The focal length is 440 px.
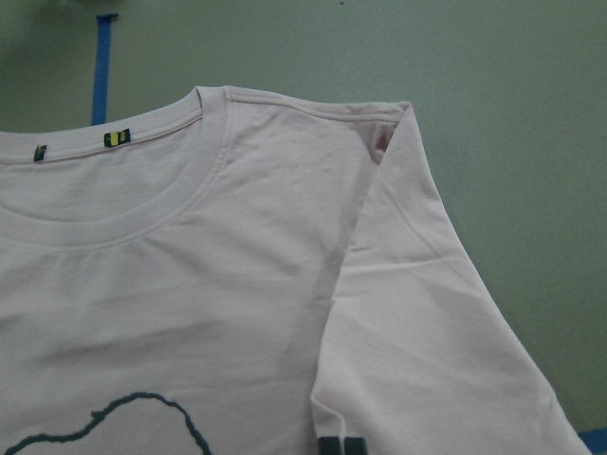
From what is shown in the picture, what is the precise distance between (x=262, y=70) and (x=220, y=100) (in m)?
0.039

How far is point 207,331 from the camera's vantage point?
23.3 cm

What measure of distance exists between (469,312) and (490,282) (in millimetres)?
22

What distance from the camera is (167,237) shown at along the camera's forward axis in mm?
259

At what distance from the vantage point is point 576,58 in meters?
0.311

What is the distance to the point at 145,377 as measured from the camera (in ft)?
0.731

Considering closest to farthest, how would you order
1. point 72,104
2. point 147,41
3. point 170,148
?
1. point 170,148
2. point 72,104
3. point 147,41

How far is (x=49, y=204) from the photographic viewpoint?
27.3cm

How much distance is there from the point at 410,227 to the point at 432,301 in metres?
0.046

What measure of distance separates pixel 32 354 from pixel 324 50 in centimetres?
27.0

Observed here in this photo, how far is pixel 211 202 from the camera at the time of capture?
269mm

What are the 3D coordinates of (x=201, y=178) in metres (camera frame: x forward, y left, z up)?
(0.277, 0.065, 0.030)

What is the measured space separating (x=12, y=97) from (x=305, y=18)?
223 mm

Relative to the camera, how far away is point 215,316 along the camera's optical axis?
0.236 meters

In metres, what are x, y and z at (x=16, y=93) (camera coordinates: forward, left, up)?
(0.316, 0.208, 0.096)

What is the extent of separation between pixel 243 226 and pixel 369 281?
0.080 m

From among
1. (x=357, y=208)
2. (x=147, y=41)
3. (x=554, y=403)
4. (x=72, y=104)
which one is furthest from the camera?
(x=147, y=41)

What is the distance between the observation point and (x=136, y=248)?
25.7 centimetres

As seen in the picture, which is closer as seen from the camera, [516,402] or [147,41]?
[516,402]

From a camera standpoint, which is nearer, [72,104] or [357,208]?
[357,208]

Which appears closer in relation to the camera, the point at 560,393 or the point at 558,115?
the point at 560,393

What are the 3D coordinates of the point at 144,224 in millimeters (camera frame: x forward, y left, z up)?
(264, 96, 1)

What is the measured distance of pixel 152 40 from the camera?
13.18 inches
